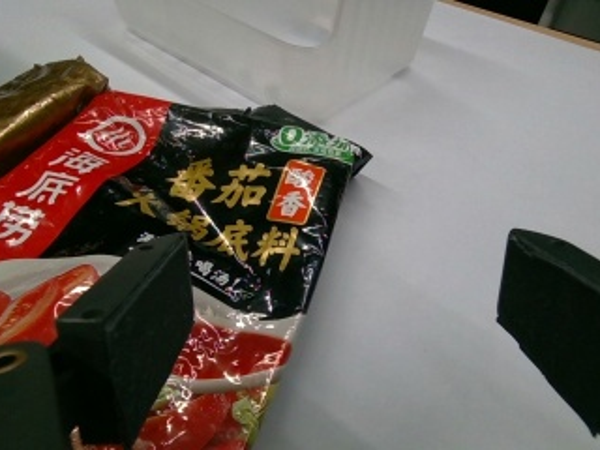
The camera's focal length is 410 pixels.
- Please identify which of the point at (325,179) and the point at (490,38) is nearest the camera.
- the point at (325,179)
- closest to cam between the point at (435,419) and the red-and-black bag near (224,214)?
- the point at (435,419)
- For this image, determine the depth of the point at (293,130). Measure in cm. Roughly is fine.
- 20 centimeters
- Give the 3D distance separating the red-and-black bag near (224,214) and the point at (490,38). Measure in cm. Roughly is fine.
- 31 centimeters
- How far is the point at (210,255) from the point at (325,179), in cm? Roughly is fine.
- 6 centimeters
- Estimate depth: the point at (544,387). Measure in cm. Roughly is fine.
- 15 centimeters
